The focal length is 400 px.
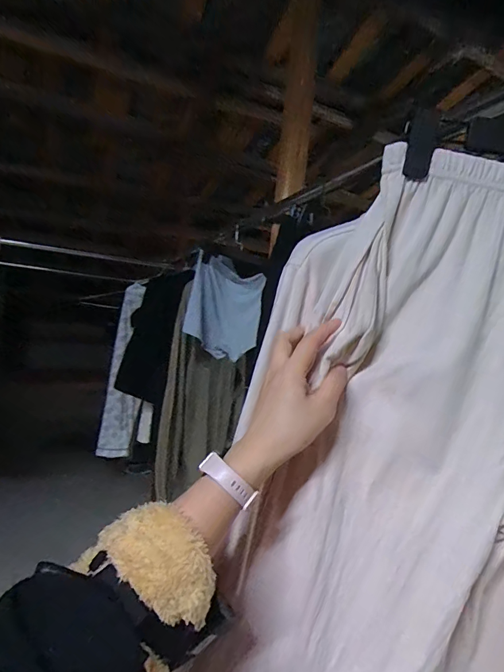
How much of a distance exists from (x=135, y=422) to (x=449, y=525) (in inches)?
78.80

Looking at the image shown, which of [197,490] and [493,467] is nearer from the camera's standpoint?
[197,490]

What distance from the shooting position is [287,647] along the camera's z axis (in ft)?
1.304

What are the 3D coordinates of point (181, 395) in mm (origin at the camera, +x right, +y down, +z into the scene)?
(-209, 177, 1190)

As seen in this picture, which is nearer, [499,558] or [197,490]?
[197,490]

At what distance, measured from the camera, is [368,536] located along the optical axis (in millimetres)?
404

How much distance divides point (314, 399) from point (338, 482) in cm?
10.6

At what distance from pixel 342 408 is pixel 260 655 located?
0.863 feet

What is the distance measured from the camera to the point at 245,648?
413 mm

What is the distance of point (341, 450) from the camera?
0.404 m

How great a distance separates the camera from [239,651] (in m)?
0.415

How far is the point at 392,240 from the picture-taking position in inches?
15.69

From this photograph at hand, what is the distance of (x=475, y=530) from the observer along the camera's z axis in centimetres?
37.4

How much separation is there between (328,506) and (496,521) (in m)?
0.151

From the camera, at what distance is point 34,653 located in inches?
9.10

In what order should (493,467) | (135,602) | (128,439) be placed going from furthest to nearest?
1. (128,439)
2. (493,467)
3. (135,602)

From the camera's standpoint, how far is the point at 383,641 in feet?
1.266

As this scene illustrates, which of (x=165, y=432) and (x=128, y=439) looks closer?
(x=165, y=432)

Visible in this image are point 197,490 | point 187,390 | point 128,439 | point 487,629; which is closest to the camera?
point 197,490

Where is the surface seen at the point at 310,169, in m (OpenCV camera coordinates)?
(0.318, -0.911, 2.185)

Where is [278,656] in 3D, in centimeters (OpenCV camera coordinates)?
(2.7, 32.0, 39.9)

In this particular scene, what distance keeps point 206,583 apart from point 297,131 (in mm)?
1006

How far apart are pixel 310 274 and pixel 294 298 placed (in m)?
0.031
